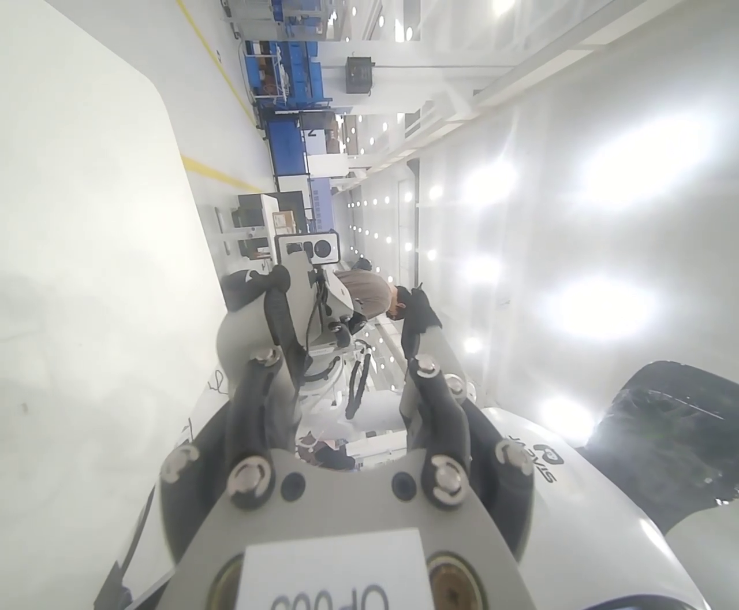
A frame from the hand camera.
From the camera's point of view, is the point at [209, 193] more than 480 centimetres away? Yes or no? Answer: No
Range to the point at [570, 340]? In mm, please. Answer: 2978
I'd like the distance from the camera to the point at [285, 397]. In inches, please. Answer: 3.9
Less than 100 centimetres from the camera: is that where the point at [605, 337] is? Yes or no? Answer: No
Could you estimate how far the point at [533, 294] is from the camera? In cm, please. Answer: 335.8
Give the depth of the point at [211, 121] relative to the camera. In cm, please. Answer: 275.7
